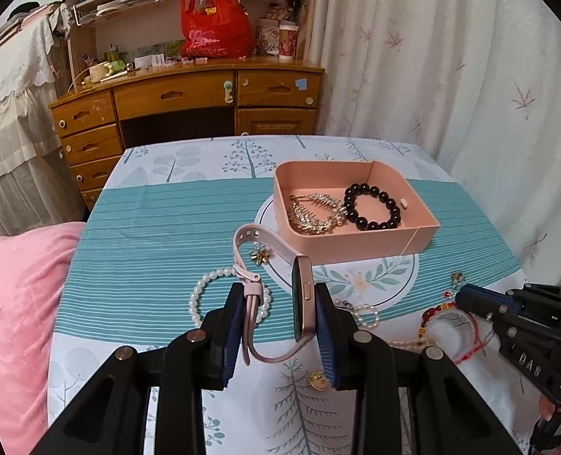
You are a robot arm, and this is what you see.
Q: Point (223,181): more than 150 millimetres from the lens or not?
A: yes
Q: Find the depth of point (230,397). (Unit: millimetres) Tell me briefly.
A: Close to 151 millimetres.
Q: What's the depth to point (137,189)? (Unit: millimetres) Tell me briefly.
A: 310 millimetres from the camera.
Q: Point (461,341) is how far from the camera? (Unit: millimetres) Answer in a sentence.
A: It's roughly 187 millimetres from the lens.
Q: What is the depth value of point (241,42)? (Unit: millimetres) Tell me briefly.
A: Depth: 814 millimetres.
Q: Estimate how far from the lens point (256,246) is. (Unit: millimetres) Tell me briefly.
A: 258 millimetres from the camera.
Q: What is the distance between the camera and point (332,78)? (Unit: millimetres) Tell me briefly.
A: Around 798 millimetres.
